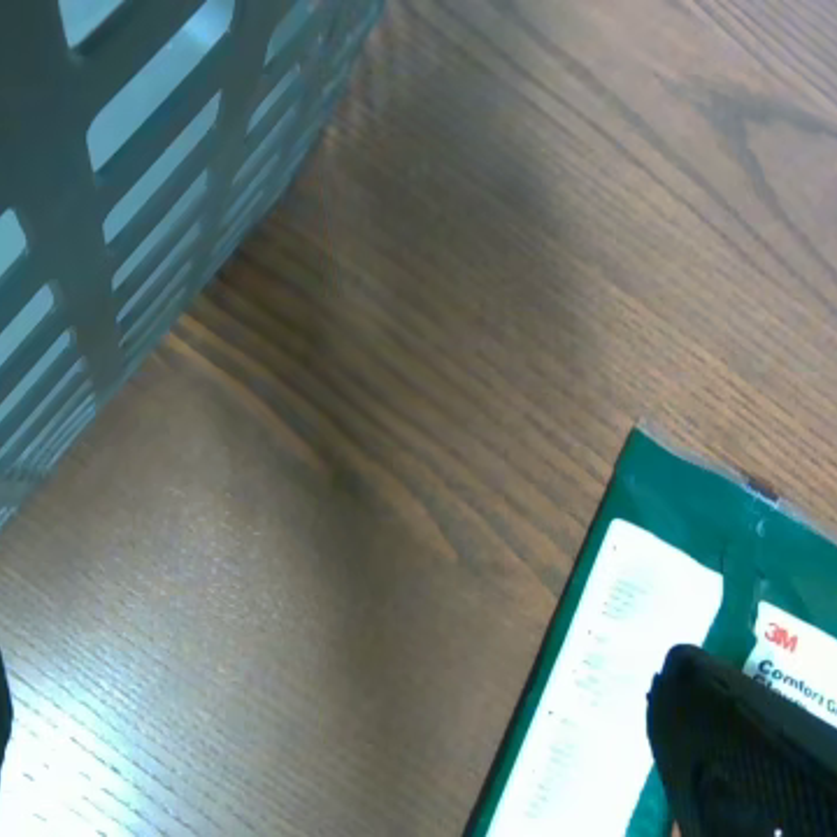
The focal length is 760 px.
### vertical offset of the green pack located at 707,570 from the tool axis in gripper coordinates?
Down by 0.116m

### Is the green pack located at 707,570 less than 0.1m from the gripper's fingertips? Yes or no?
No

